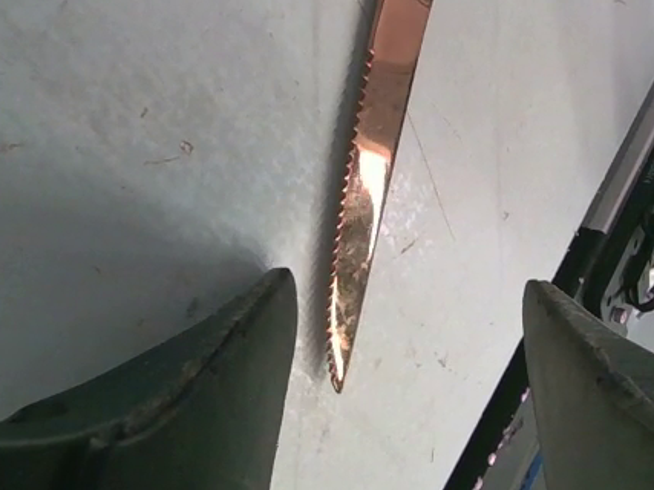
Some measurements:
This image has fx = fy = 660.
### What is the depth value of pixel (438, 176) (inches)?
approx. 7.7 in

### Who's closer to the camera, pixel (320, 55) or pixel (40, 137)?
pixel (40, 137)

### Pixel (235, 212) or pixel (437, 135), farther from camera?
pixel (437, 135)

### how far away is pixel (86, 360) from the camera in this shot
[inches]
approx. 4.8 in

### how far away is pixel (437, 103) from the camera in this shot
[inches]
approx. 7.2 in

